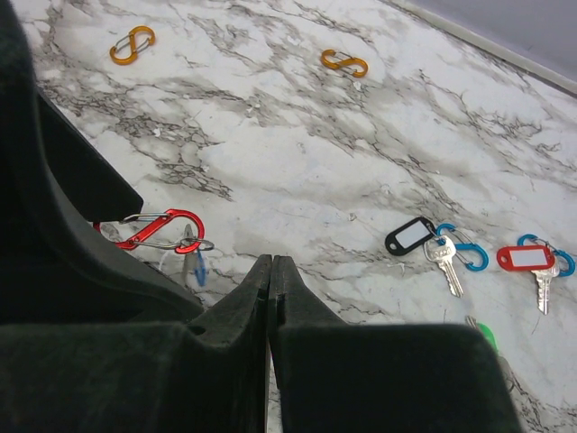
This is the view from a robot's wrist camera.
the point at (462, 74) camera distance	40.2 centimetres
3D dist the point at (416, 414) to the point at (214, 251)	25.6 centimetres
straight-line distance the point at (65, 230) to the point at (462, 74)	44.8 centimetres
closer: the point at (137, 95) or the point at (416, 414)	the point at (416, 414)
the point at (65, 230) depth estimate	5.8 centimetres
line length the point at (502, 141) to the point at (306, 171)	21.9 centimetres
the point at (214, 251) z distance from camera	27.5 centimetres
